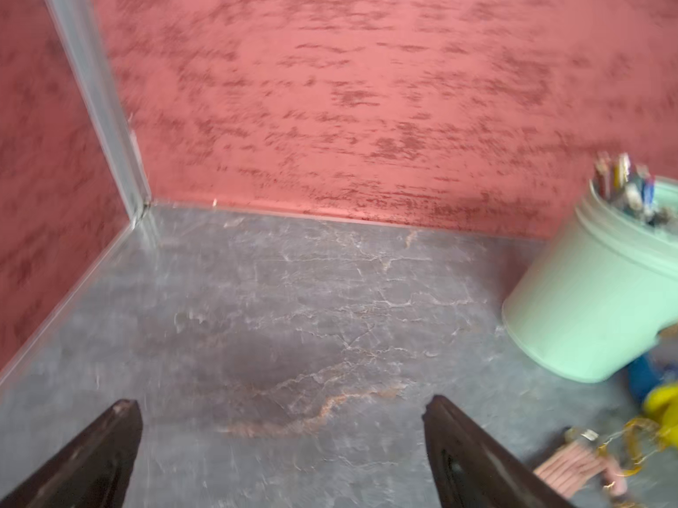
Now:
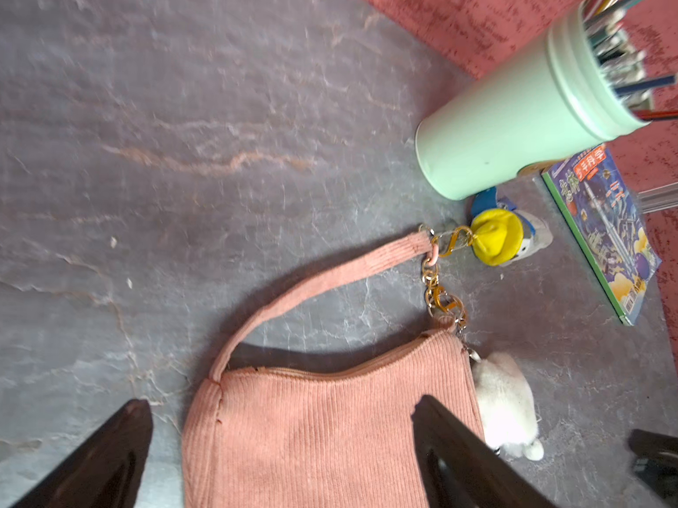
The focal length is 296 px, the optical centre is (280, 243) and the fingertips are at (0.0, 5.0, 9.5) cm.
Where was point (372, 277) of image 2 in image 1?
out of view
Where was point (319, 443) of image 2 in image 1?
out of view
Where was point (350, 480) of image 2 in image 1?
out of view
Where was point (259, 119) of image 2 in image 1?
[338, 360]
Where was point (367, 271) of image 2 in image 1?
out of view
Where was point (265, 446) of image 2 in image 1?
out of view
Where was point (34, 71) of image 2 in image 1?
[171, 380]
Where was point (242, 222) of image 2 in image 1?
[345, 480]
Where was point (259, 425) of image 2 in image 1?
out of view
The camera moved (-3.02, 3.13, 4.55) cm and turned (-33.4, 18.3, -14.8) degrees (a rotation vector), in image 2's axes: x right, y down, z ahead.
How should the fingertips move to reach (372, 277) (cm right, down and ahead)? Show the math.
Match in image 1: out of view, so can't triangulate
Depth by eye ~ 29.0 cm
Right of the camera ~ 9.0 cm
Down from the camera ~ 3.1 cm
Offset = (right, down, depth) - fingertips = (9.0, 3.1, 29.0) - (0.0, 5.0, 9.5) = (9.0, -1.9, 19.5) cm
Between the fingers? no
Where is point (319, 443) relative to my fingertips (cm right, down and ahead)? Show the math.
Match in image 1: out of view, so can't triangulate
Depth by eye ~ 21.3 cm
Right of the camera ~ 2.8 cm
Down from the camera ~ 13.5 cm
Offset = (right, down, depth) - fingertips = (2.8, 13.5, 21.3) - (0.0, 5.0, 9.5) = (2.8, 8.5, 11.8) cm
Between the fingers? no
